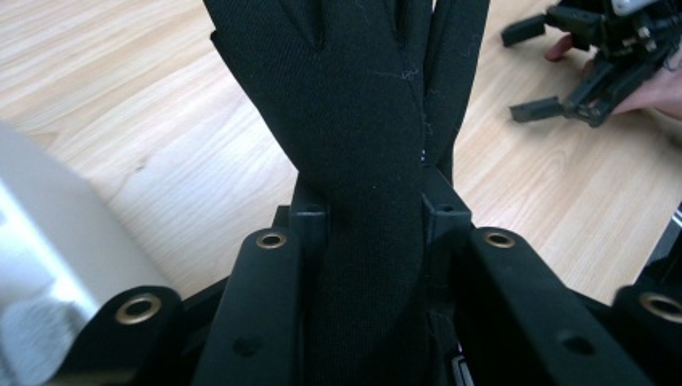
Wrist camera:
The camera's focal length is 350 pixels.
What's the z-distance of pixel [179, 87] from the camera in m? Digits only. 0.296
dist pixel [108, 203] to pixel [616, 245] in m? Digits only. 0.431
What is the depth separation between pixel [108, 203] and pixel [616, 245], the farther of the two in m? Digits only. 0.064
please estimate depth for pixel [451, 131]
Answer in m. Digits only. 0.116
